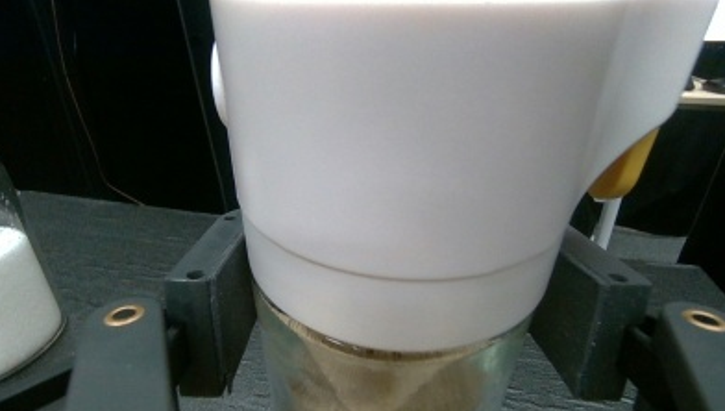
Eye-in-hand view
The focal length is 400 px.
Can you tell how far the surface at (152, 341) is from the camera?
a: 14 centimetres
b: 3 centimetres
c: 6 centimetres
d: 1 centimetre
c

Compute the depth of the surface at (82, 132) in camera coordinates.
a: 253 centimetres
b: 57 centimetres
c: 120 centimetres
c

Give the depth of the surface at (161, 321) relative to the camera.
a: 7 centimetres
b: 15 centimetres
a

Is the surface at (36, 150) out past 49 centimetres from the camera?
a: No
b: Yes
b

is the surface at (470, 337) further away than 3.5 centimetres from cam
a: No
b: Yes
b

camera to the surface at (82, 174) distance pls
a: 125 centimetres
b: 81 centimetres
a

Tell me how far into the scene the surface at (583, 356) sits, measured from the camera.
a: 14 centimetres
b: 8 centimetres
b

